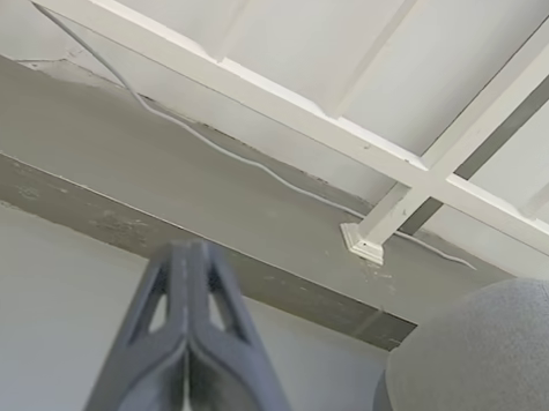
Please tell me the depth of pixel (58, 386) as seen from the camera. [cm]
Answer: 55.7 centimeters.
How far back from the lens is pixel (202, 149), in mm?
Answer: 959 millimeters.
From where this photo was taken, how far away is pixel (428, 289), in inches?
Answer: 41.2 inches.
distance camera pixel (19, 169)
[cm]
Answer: 66.8 centimeters.
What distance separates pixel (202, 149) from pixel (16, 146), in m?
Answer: 0.346 meters.
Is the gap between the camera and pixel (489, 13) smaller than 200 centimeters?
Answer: Yes.
